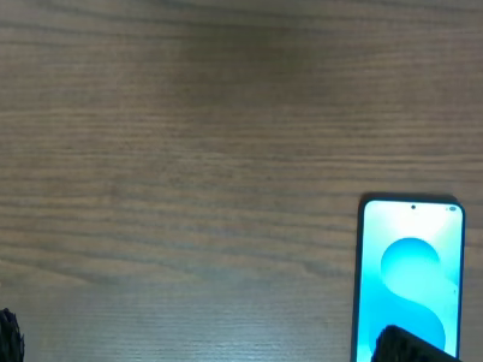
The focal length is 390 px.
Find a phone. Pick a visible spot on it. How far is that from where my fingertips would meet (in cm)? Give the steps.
Where the fingertips would meet: pixel (192, 350), depth ≈ 9.5 cm
Phone: pixel (407, 294), depth ≈ 28.9 cm
Ahead = object depth - fingertip depth = 28.9 - 9.5 = 19.4 cm
Right of the fingertips ≈ 15.9 cm
Down from the fingertips ≈ 2.7 cm
Distance = √(ahead² + right² + down²) = √(19.4² + 15.9² + 2.7²) = 25.2 cm
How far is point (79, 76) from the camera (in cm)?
31.6
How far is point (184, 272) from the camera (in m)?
0.31
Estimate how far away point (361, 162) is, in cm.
30.2
